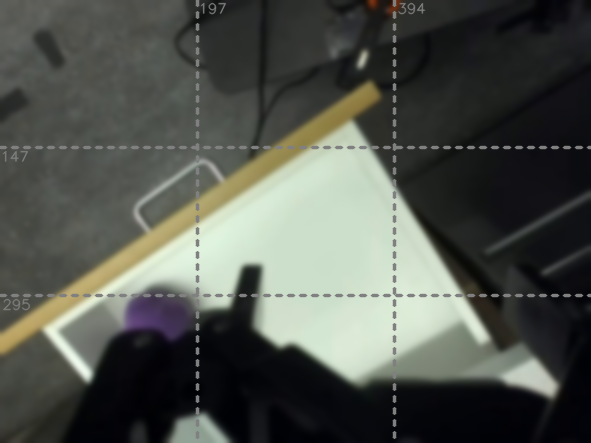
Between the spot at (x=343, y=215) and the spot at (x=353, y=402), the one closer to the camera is the spot at (x=353, y=402).
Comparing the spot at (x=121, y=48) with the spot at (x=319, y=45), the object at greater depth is the spot at (x=121, y=48).
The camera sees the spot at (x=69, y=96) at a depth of 1181 mm.
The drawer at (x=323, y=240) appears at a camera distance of 518 mm.
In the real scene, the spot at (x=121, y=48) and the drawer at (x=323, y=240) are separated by 912 mm, point to point.
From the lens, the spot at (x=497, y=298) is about 488 mm away.
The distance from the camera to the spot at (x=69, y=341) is 487 mm.
